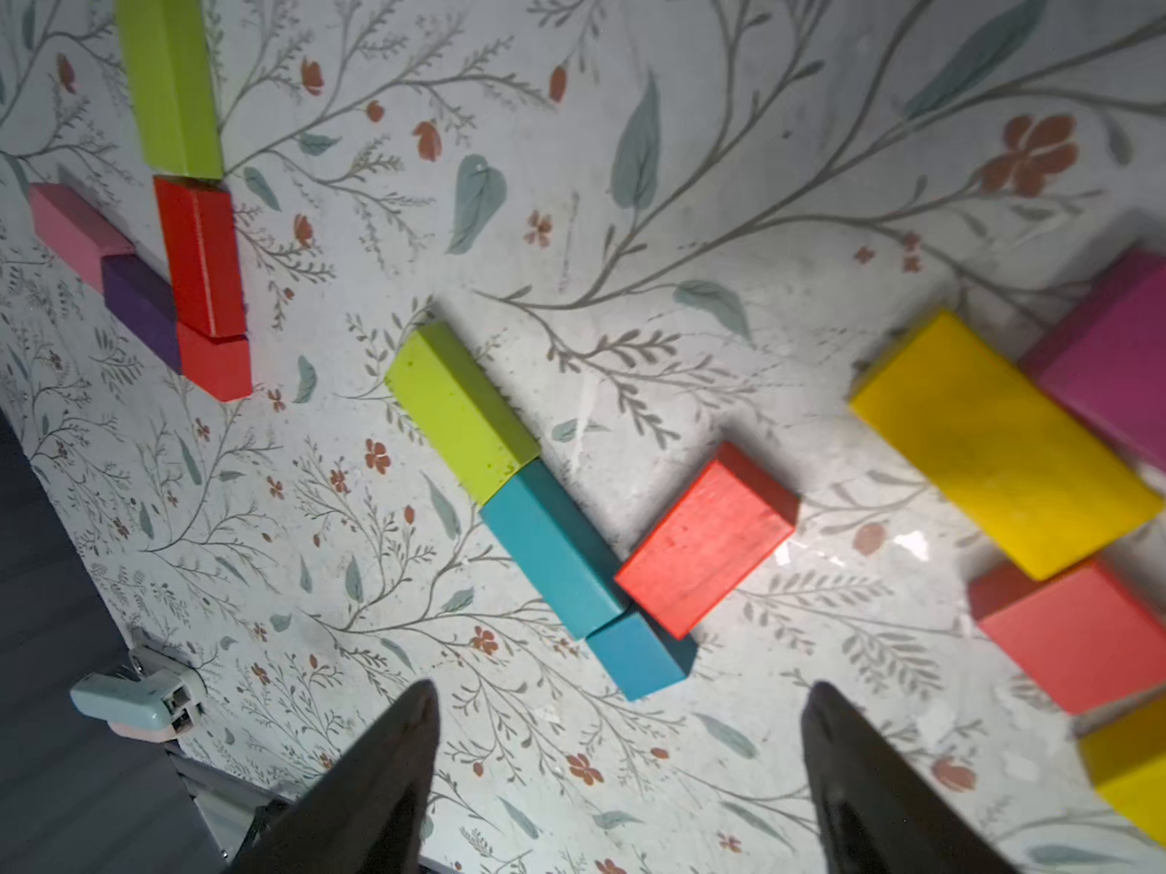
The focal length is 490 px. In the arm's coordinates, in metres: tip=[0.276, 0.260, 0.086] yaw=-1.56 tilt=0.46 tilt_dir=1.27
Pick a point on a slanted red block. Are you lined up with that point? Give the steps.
Slanted red block: at (706, 537)
Where the gripper would land: (718, 543)
Gap right in the image ≈ -0.003 m
Gap up in the image ≈ 0.000 m
Image right, in the arm's axes = (cos(yaw), sin(yaw)) = (cos(-1.56), sin(-1.56)) = (0.011, -1.000)
Image up, in the arm's axes = (-sin(yaw), cos(yaw)) = (1.000, 0.011)
Move = gap right * image right + gap up * image up = -0.003 * (0.011, -1.000) + 0.000 * (1.000, 0.011) = (0.000, 0.003) m
Target = tip + move = (0.276, 0.260) + (0.000, 0.003) = (0.276, 0.263) m
Length of the move = sqrt(0.000^2 + 0.003^2) = 0.003 m
Lined up (within 0.02 m)? 0.003 < 0.02, so yes
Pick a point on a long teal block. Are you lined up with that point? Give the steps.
Long teal block: at (554, 548)
Where the gripper would land: (718, 543)
Gap right in the image ≈ -0.059 m
Gap up in the image ≈ -0.017 m
Image right, in the arm's axes = (cos(yaw), sin(yaw)) = (cos(-1.56), sin(-1.56)) = (0.011, -1.000)
Image up, in the arm's axes = (-sin(yaw), cos(yaw)) = (1.000, 0.011)
Move = gap right * image right + gap up * image up = -0.059 * (0.011, -1.000) + (-0.017) * (1.000, 0.011) = (-0.018, 0.059) m
Target = tip + move = (0.276, 0.260) + (-0.018, 0.059) = (0.258, 0.319) m
Length of the move = sqrt((-0.018)^2 + 0.059^2) = 0.062 m
Lined up (within 0.02 m)? 0.062 >= 0.02, so no
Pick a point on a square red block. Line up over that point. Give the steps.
Square red block: at (1085, 636)
Where the gripper would land: (718, 543)
Gap right in the image ≈ 0.088 m
Gap up in the image ≈ -0.001 m
Image right, in the arm's axes = (cos(yaw), sin(yaw)) = (cos(-1.56), sin(-1.56)) = (0.011, -1.000)
Image up, in the arm's axes = (-sin(yaw), cos(yaw)) = (1.000, 0.011)
Move = gap right * image right + gap up * image up = 0.088 * (0.011, -1.000) + (-0.001) * (1.000, 0.011) = (0.000, -0.088) m
Target = tip + move = (0.276, 0.260) + (0.000, -0.088) = (0.276, 0.172) m
Length of the move = sqrt(0.000^2 + (-0.088)^2) = 0.088 m
Lined up before moving (within 0.02 m)? 0.088 >= 0.02, so no
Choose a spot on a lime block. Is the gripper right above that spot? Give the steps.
Lime block: at (463, 411)
Where the gripper would land: (718, 543)
Gap right in the image ≈ -0.094 m
Gap up in the image ≈ 0.027 m
Image right, in the arm's axes = (cos(yaw), sin(yaw)) = (cos(-1.56), sin(-1.56)) = (0.011, -1.000)
Image up, in the arm's axes = (-sin(yaw), cos(yaw)) = (1.000, 0.011)
Move = gap right * image right + gap up * image up = -0.094 * (0.011, -1.000) + 0.027 * (1.000, 0.011) = (0.026, 0.094) m
Target = tip + move = (0.276, 0.260) + (0.026, 0.094) = (0.302, 0.354) m
Length of the move = sqrt(0.026^2 + 0.094^2) = 0.098 m
Lined up (within 0.02 m)? 0.098 >= 0.02, so no
